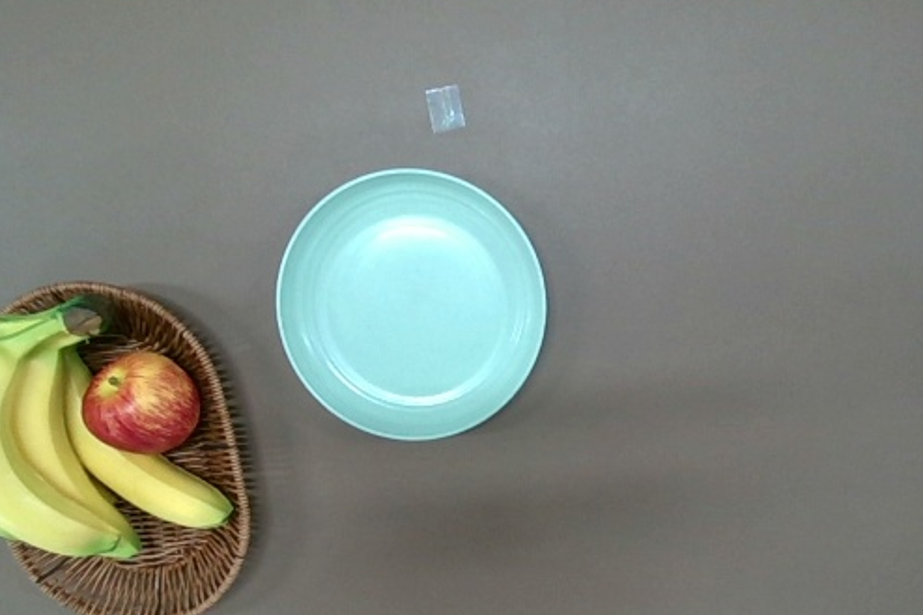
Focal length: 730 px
Operator: If a label said the mint-green plate at (x=411, y=296) is longer than the red-yellow apple, would the label be inaccurate?
Robot: No.
Operator: If held right in front of the wrist camera, which would block more of the view, the mint-green plate at (x=411, y=296) or the red-yellow apple?
Robot: The mint-green plate.
